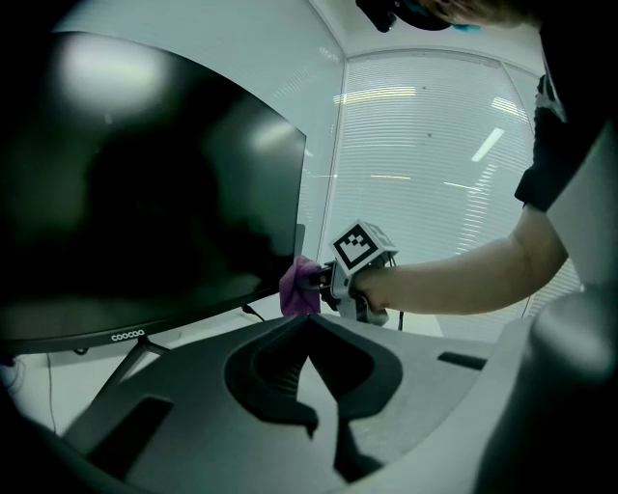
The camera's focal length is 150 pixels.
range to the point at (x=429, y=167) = 522mm.
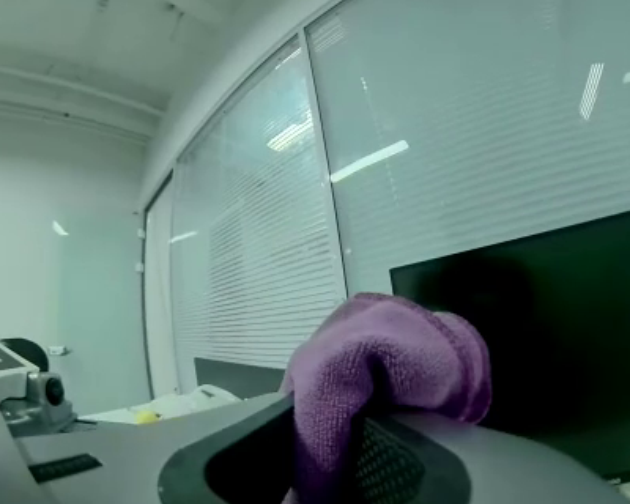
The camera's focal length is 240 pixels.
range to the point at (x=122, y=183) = 2240mm.
